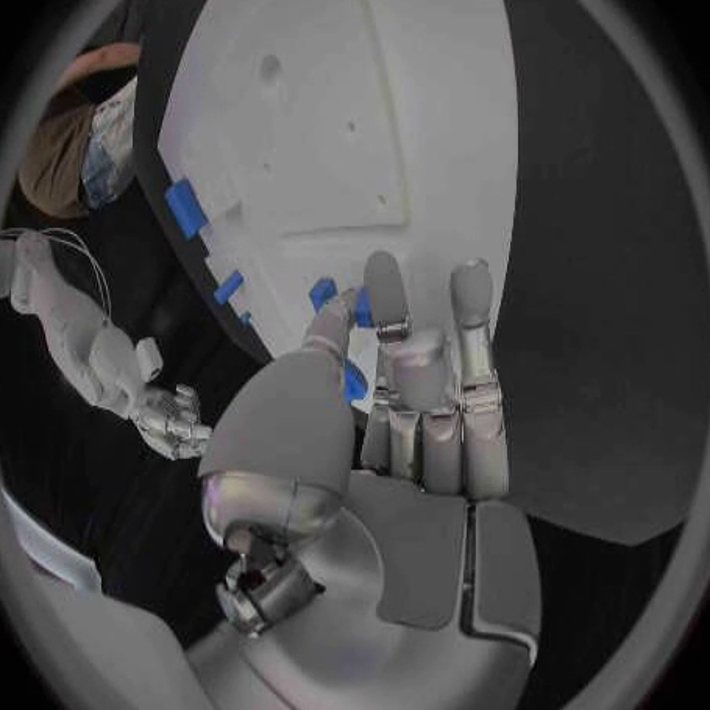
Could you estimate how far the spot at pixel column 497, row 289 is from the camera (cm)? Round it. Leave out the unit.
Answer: 9
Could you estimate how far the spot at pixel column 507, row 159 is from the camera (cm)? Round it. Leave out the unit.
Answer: 6
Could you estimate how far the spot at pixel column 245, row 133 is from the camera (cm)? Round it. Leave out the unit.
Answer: 10
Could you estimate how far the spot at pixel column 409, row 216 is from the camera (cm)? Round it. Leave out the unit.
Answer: 9
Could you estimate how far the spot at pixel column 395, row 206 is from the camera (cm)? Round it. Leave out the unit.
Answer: 9
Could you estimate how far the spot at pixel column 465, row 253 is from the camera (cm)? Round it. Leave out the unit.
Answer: 9
